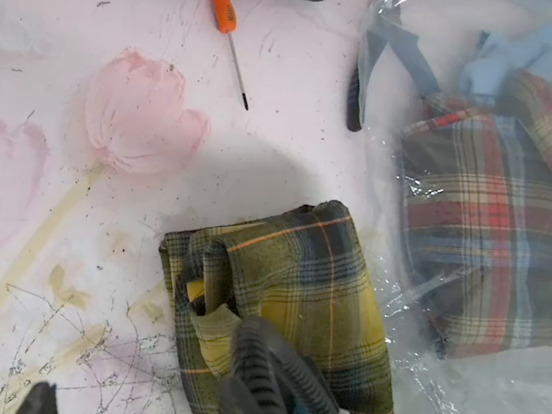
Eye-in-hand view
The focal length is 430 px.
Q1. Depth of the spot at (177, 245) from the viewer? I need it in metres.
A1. about 0.342 m

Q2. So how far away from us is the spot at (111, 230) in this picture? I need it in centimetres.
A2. about 32.9 cm

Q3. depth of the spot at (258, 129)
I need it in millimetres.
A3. about 411 mm

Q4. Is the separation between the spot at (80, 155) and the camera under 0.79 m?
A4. yes

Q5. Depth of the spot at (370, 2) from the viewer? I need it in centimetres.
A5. about 50.6 cm

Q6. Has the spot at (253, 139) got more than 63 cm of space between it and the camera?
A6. no

